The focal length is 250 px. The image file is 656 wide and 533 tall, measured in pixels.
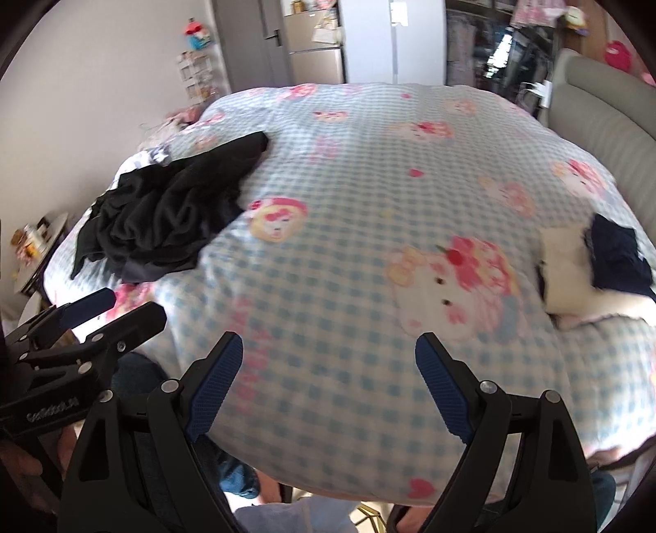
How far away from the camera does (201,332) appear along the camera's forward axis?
11.69 inches

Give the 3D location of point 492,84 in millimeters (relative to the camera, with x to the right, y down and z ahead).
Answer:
(1314, -1457, 1265)

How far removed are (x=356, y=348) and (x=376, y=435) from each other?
10.4cm

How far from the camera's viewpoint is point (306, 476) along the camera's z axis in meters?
0.209

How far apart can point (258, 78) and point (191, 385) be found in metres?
3.199

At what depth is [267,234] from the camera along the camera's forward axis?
42.4 cm

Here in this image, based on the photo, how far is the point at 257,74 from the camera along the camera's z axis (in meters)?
2.195

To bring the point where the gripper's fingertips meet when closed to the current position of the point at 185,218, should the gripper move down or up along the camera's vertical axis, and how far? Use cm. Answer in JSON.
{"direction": "up", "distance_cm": 12.3}

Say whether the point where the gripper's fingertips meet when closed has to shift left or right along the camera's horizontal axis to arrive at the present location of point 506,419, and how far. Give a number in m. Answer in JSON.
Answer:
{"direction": "right", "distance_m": 0.056}

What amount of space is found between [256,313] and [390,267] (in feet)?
0.643

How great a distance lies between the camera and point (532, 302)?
26.8 cm

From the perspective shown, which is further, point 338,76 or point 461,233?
point 338,76

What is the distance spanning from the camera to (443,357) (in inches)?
3.66

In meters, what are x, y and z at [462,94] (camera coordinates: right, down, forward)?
(0.594, -0.761, 0.790)

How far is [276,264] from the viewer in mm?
374

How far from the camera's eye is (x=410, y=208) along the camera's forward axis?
17.22 inches

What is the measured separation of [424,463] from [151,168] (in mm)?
596

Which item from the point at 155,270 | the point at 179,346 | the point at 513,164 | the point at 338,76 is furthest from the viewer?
the point at 338,76

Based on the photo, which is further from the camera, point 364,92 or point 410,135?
point 364,92

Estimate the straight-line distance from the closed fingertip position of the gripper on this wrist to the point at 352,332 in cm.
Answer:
17.1

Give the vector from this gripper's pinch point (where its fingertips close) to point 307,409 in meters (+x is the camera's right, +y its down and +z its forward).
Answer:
(-0.022, 0.116, 0.112)

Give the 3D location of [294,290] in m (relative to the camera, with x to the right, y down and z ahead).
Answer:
(-0.044, 0.031, 0.340)

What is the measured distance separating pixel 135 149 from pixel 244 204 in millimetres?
2112

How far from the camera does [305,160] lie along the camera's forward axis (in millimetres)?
600

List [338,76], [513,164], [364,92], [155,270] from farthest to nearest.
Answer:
[338,76] > [364,92] > [513,164] > [155,270]

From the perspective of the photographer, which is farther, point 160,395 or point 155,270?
point 155,270

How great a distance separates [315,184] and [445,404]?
501 millimetres
